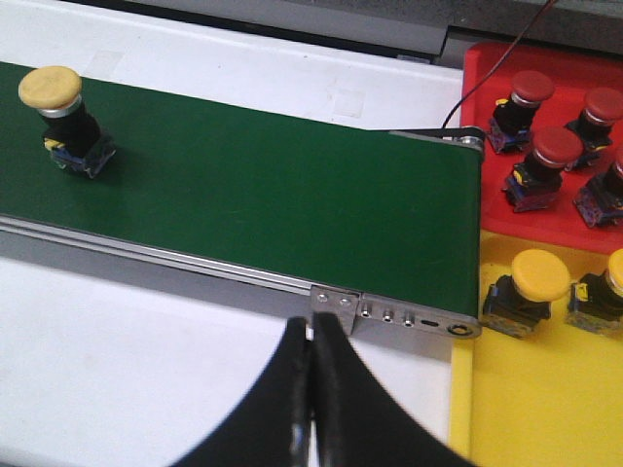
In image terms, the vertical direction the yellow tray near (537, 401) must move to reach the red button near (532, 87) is up.
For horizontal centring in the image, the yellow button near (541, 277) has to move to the left.
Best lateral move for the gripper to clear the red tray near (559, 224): left.
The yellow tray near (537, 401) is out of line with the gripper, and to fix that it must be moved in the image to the left.
